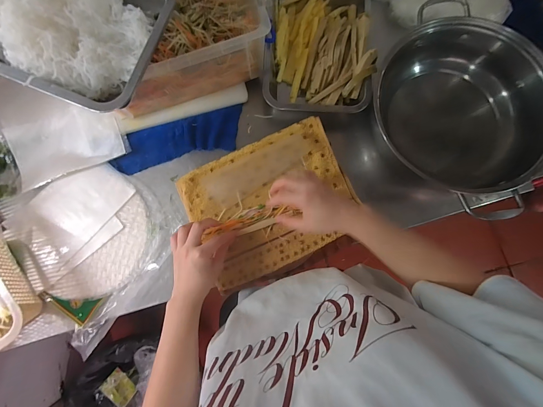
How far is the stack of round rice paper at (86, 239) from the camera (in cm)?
47.8
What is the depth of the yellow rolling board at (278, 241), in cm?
48.9
